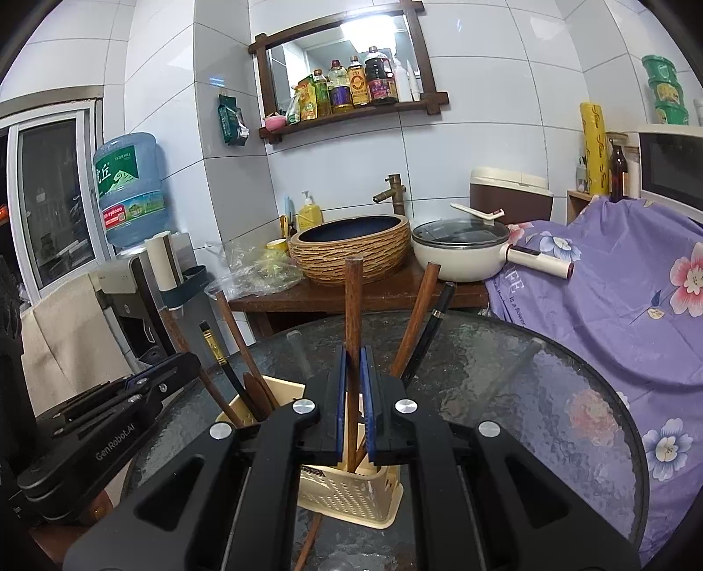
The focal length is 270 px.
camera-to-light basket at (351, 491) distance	6.0 inches
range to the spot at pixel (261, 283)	33.5 inches
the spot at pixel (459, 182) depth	37.0 inches
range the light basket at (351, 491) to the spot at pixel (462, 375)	11.8 inches
